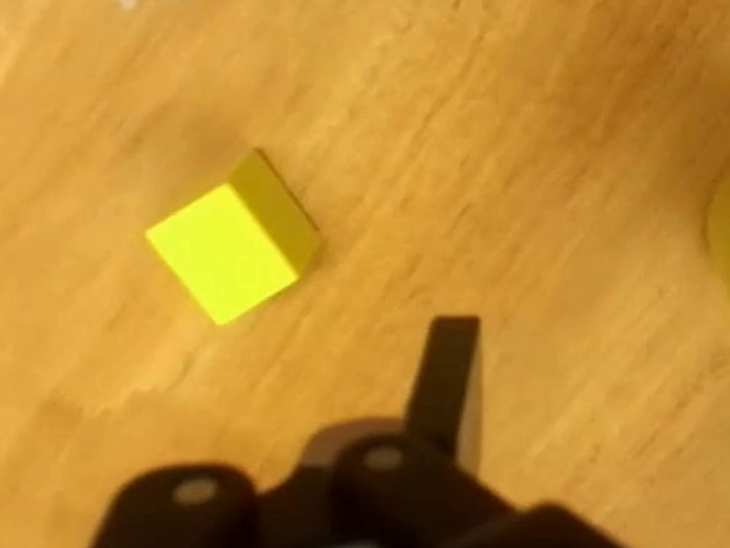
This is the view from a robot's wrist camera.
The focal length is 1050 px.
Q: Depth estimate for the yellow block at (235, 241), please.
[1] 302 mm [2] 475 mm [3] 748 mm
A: 1
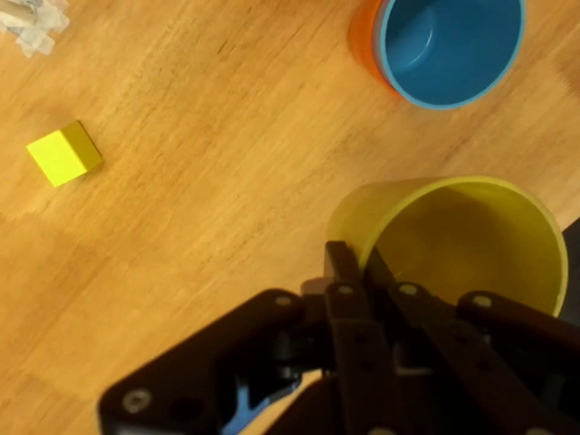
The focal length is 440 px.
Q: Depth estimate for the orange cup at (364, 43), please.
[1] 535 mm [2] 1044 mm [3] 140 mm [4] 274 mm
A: 4
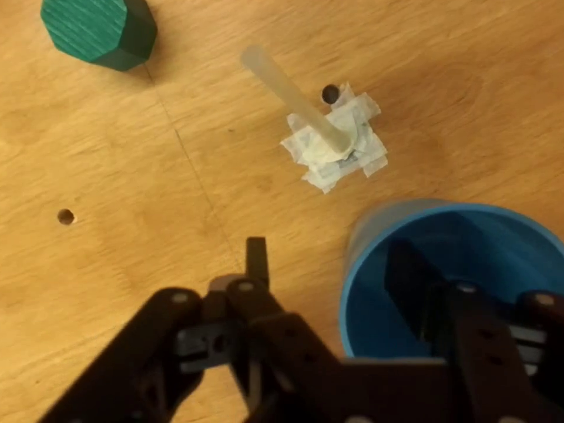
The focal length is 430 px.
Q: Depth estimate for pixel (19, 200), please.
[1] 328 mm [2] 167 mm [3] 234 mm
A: 3
